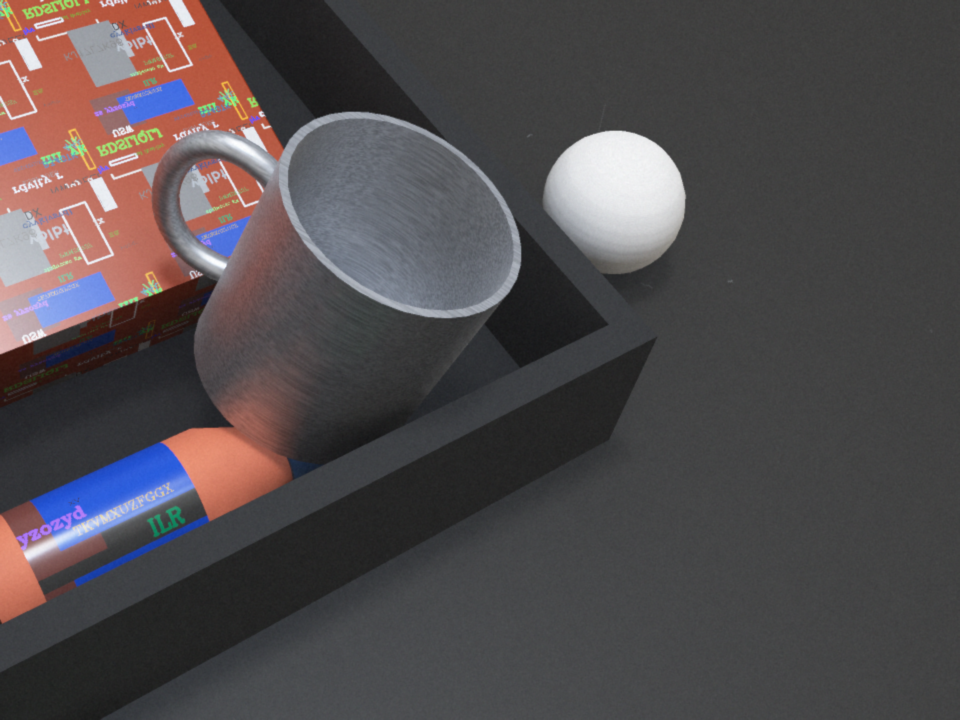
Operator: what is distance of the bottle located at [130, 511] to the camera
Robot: 41.4 centimetres
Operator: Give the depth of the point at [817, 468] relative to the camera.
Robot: 53.5 centimetres
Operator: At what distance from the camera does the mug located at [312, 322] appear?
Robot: 39.0 centimetres
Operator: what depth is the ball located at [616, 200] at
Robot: 53.2 centimetres
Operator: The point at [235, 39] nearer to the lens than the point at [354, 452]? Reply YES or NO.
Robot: NO
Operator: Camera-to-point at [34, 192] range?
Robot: 45.5 centimetres
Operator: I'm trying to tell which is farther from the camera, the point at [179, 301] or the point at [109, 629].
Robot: the point at [179, 301]
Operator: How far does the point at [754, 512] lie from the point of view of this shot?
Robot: 51.6 centimetres
